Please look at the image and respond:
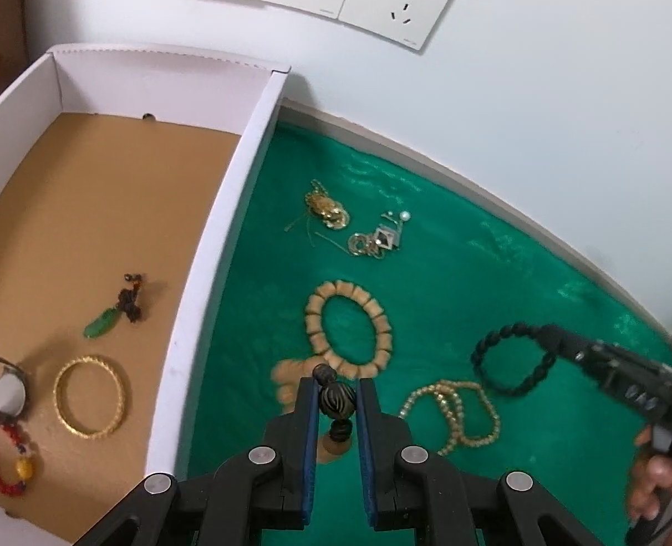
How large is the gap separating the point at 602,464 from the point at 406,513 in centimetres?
55.7

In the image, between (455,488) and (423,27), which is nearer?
(455,488)

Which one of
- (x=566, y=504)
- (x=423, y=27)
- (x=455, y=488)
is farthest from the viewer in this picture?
(x=566, y=504)

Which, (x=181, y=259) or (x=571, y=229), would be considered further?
(x=571, y=229)

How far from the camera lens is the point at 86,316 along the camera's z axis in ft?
0.767

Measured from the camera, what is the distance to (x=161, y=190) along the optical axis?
308 millimetres

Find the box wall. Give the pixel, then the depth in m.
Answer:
(205,312), 0.181 m

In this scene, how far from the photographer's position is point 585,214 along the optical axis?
0.391 meters

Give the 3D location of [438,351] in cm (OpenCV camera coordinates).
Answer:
(10.6, 7.9, 33.4)

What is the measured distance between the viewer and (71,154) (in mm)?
290

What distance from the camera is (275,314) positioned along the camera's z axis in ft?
0.968

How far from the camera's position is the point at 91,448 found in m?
0.190

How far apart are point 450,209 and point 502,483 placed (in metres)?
0.383

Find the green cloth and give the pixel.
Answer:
(531, 461)

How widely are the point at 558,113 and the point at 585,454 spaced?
45.7 centimetres

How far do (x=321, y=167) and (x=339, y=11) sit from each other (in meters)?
0.181

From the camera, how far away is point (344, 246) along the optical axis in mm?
349

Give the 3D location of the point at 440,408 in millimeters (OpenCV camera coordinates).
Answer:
(103, 131, 306)

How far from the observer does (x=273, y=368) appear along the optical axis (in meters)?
0.272

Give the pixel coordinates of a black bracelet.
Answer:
(508, 358)
